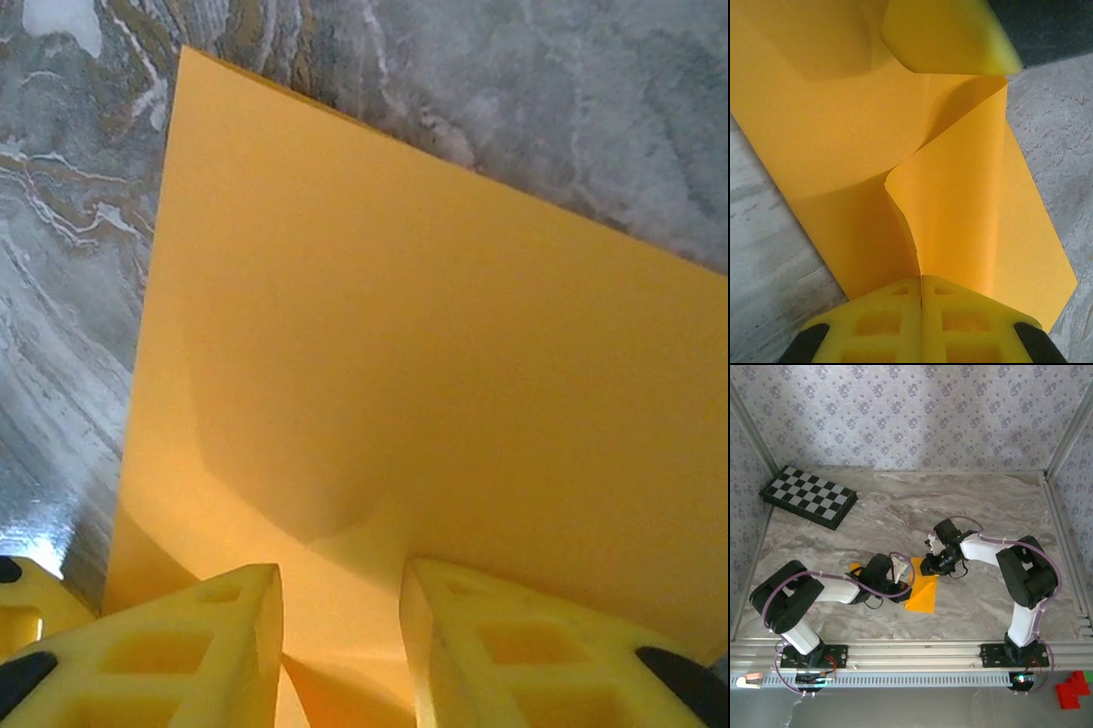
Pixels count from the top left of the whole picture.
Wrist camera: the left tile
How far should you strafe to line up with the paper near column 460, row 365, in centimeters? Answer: right by 1.4 centimeters
